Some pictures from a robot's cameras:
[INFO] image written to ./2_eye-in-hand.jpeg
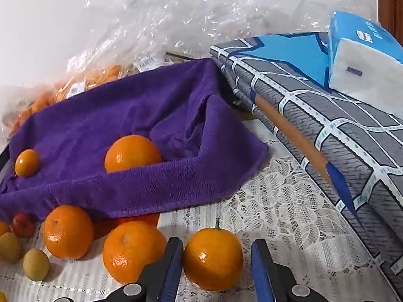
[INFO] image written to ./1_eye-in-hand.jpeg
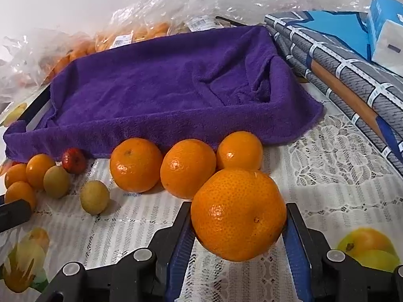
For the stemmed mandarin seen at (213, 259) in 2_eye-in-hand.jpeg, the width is 2.8cm.
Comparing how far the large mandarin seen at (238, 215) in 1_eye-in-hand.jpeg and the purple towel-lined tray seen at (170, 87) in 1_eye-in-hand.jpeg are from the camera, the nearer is the large mandarin.
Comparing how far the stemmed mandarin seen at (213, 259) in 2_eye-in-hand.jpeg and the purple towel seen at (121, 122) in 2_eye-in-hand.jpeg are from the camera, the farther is the purple towel.
